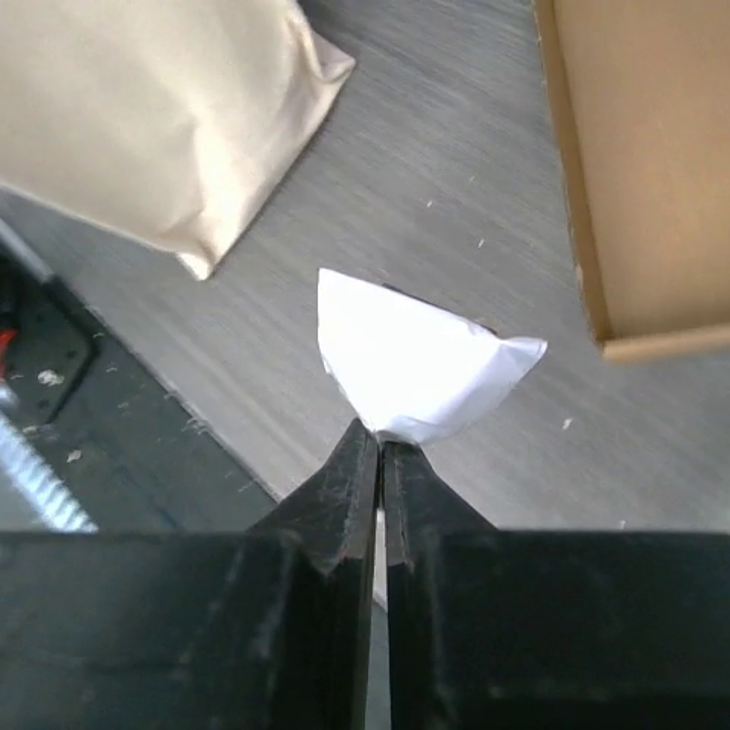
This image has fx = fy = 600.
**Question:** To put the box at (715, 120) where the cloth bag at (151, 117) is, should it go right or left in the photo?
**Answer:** left

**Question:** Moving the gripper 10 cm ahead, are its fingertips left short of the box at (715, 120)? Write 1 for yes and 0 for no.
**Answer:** 1

